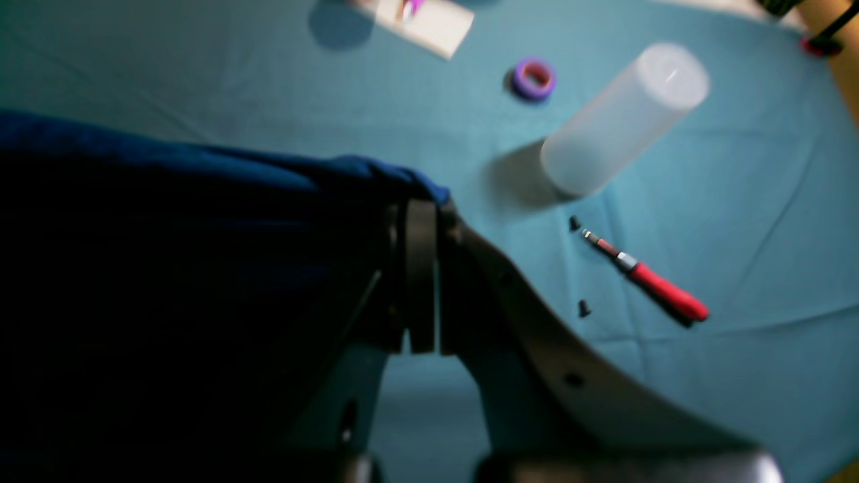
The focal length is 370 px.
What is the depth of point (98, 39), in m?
0.337
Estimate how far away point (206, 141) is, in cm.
32.5
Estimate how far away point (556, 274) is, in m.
0.351
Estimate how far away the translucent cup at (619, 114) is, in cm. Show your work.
Actual span: about 6.3 cm
Endpoints: (600, 92), (648, 148)
Span in pixels = sqrt((648 - 600)^2 + (148 - 92)^2) = 74 px
Distance from the camera = focal length * actual span / span in pixels = 370 * 6.3 / 74 = 31.5 cm
